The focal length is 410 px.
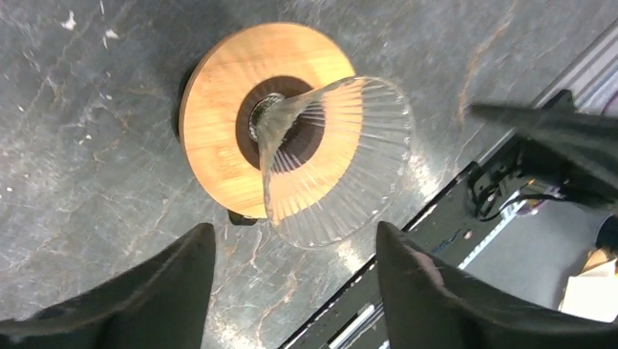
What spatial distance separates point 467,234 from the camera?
53.2 cm

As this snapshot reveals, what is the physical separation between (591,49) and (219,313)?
57.9 centimetres

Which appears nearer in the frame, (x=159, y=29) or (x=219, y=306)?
(x=159, y=29)

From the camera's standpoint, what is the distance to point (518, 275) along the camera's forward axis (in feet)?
2.088

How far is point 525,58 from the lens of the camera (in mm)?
497

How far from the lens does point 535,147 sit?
1.683 feet

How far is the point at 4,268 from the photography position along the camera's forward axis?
0.283 meters

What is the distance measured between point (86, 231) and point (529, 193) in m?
0.544

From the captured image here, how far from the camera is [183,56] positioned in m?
0.302

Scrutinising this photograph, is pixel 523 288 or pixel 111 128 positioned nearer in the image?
pixel 111 128

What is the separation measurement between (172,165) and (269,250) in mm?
127

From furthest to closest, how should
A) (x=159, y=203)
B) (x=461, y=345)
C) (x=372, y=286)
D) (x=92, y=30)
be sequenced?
(x=372, y=286) → (x=159, y=203) → (x=92, y=30) → (x=461, y=345)

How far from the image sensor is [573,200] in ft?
1.539

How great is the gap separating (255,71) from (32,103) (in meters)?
0.153

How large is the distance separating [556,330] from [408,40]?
15.47 inches

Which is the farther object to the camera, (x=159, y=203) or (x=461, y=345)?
(x=159, y=203)

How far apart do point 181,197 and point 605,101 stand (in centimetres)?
62.3

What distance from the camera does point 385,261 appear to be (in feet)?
0.404

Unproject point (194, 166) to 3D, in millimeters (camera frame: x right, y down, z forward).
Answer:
(-65, -5, 232)

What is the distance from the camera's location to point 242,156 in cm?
24.5

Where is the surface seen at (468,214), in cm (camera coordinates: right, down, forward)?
(20.2, 5.0, 52.7)

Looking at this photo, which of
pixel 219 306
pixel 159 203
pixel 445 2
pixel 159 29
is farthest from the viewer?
pixel 445 2

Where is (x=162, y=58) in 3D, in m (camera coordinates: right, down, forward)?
(-0.105, -0.084, 0.295)
